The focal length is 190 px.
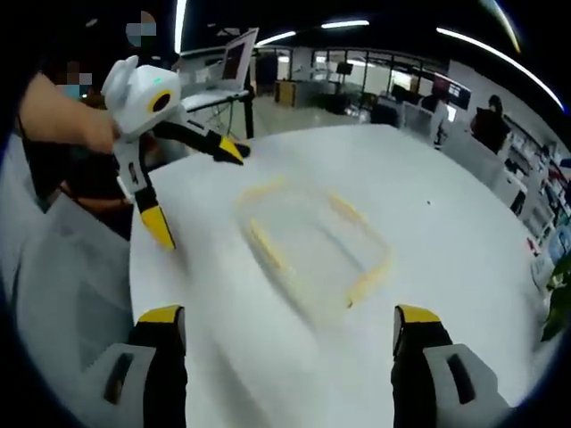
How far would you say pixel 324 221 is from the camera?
306 mm

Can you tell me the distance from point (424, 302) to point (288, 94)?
16.672 feet

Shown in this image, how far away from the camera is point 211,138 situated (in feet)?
0.713

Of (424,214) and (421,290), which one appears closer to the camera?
(421,290)

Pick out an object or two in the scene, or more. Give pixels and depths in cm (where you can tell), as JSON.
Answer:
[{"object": "open laptop", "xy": [236, 57]}, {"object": "container", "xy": [312, 236], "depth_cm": 28.2}]

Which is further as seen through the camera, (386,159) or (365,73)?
(365,73)

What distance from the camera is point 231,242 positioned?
0.886ft

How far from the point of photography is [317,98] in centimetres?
417.1

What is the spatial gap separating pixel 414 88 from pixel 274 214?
17.938 ft

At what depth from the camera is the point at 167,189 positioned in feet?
1.205

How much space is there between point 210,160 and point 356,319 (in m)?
0.483

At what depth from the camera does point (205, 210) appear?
1.040ft

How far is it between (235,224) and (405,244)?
0.284 metres

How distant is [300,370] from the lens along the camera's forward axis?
0.149 m

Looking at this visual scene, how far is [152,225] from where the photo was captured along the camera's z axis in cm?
15.6

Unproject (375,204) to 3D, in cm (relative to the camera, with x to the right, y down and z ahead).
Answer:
(17.1, -2.8, 34.5)

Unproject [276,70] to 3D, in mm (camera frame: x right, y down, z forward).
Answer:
(-346, -4201, 4145)

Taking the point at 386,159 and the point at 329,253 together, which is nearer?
the point at 329,253
